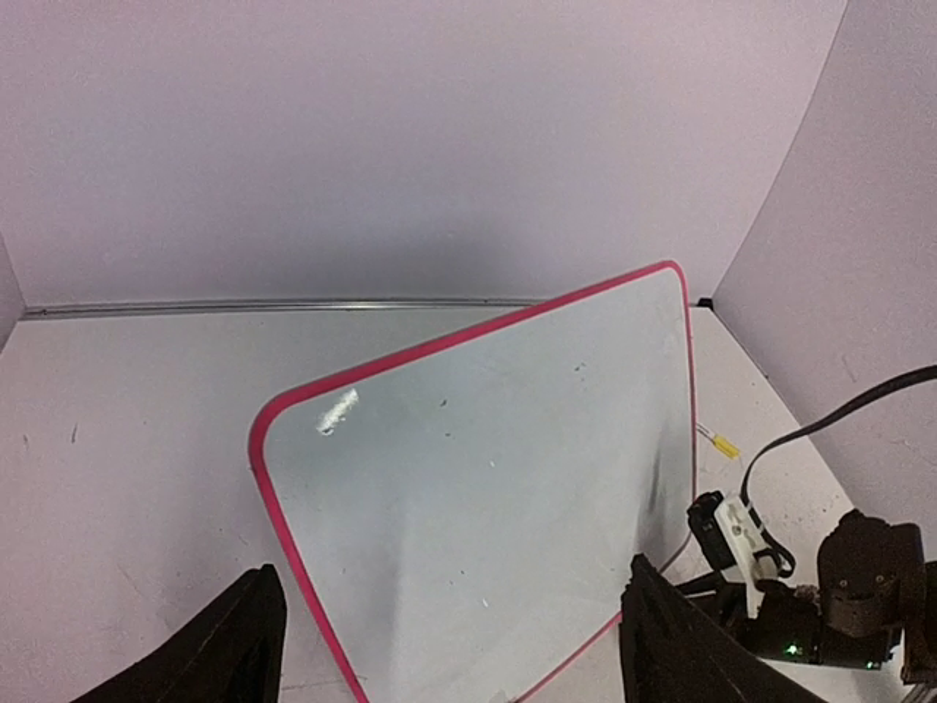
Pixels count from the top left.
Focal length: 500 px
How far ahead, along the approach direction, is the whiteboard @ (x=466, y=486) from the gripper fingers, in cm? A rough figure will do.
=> about 13 centimeters
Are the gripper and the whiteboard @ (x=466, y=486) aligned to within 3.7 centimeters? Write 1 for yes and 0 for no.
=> 0
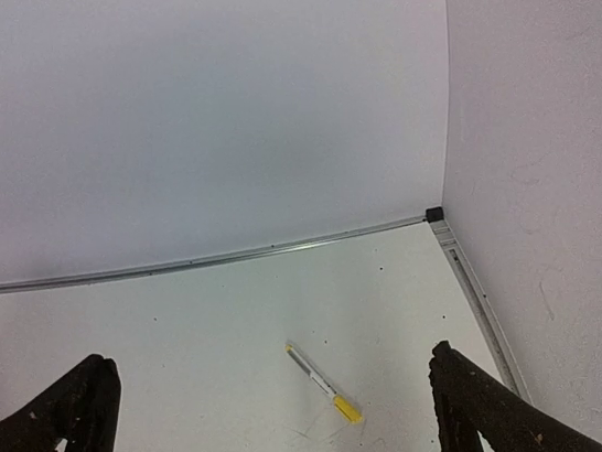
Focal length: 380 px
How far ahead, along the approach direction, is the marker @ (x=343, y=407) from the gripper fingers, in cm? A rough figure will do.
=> about 17 centimeters
